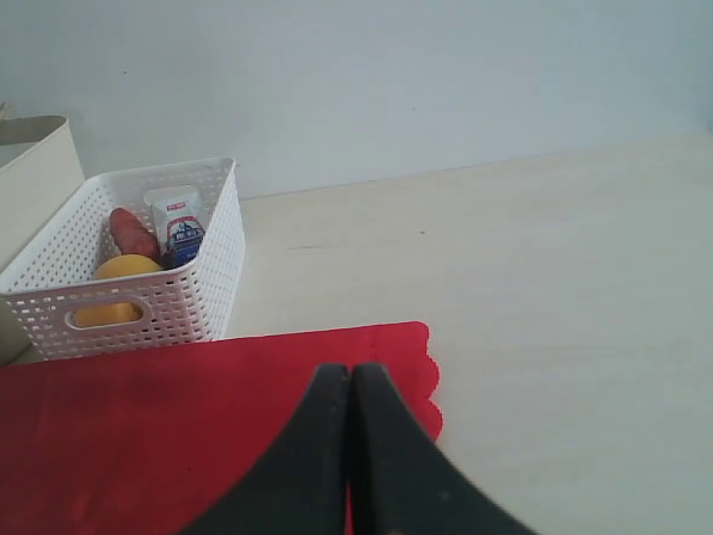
Prompt: From where this photo was taken, how far away is the spot at pixel column 705, row 281 in inches? Round it. Say it as you would aloud.
Response: eighteen inches

Prompt: How far would I have to move to get from the spot at pixel column 391, row 417 to the spot at pixel column 57, row 220 in a straight line in inches? Round it. Say it as you would aloud.
Response: nineteen inches

Prompt: The spot at pixel column 391, row 417 or the spot at pixel column 196, row 297: which one is nearer the camera?
Response: the spot at pixel column 391, row 417

Prompt: Please give distance of the spot at pixel column 564, row 376 from the spot at pixel column 705, row 281. [inches] Round it. Say it as you would aloud.
Response: six inches

